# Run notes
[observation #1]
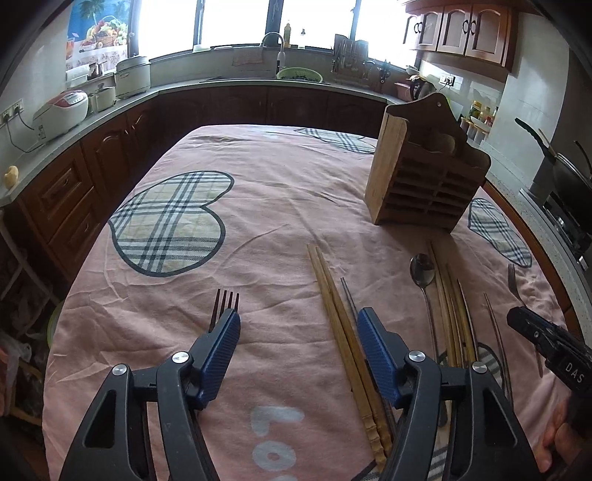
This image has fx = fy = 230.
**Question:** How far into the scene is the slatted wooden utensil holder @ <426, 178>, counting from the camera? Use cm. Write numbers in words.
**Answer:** twenty-five centimetres

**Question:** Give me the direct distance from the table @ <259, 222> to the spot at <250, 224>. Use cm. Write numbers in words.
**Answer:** one centimetre

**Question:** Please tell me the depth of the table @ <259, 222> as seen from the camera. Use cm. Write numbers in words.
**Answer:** twenty-seven centimetres

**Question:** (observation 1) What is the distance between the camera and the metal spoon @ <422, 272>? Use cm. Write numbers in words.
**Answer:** twenty-four centimetres

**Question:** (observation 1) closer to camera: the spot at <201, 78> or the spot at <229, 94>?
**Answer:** the spot at <229, 94>

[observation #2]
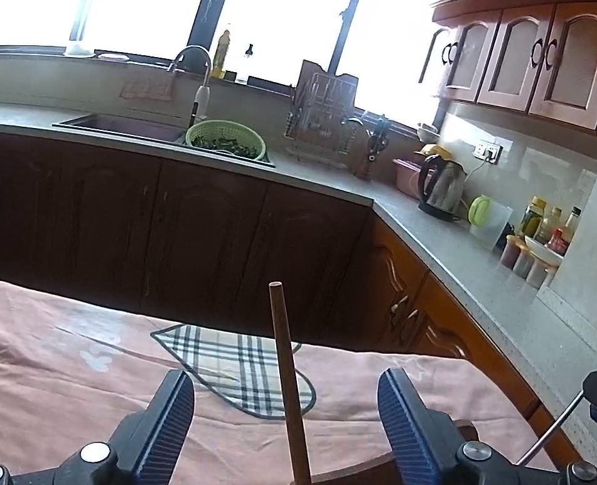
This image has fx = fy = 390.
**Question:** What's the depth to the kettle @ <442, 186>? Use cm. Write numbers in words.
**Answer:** one hundred fifty-three centimetres

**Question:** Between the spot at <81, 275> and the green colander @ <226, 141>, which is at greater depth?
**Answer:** the green colander @ <226, 141>

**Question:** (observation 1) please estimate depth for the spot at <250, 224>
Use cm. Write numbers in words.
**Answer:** twenty-seven centimetres

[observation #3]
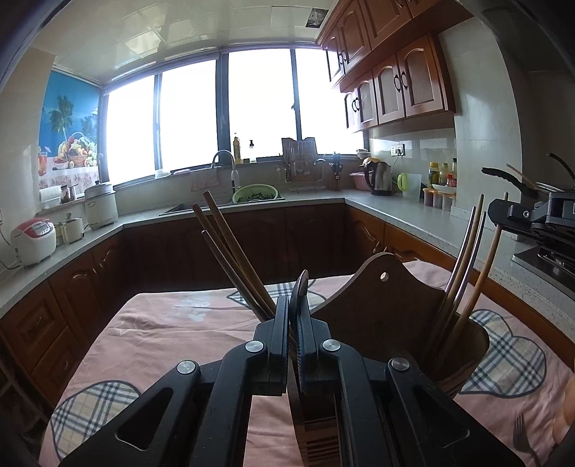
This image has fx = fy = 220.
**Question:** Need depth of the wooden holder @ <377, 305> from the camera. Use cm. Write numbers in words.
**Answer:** sixteen centimetres

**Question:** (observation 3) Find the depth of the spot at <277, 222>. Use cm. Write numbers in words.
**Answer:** one hundred thirty-one centimetres

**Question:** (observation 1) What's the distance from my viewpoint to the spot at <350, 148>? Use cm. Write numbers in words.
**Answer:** forty-eight centimetres

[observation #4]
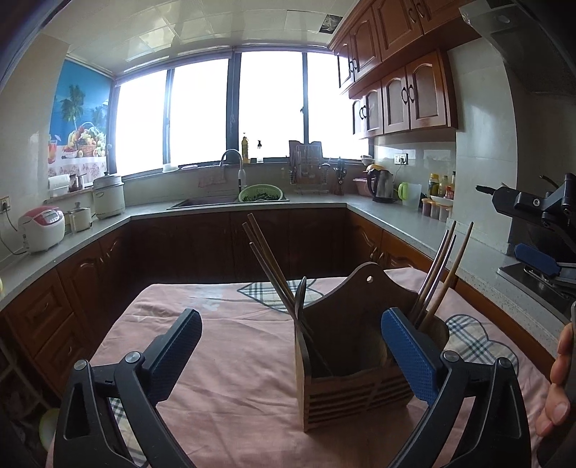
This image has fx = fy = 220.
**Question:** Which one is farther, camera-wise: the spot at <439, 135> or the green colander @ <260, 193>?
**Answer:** the green colander @ <260, 193>

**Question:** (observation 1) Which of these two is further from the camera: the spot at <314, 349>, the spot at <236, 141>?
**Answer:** the spot at <236, 141>

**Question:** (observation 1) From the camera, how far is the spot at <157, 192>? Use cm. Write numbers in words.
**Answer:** thirty centimetres

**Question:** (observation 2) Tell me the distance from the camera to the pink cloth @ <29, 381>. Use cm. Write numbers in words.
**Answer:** twenty-eight centimetres

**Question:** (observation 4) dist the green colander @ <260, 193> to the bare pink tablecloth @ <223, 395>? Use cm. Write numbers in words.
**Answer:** one hundred fifty-one centimetres

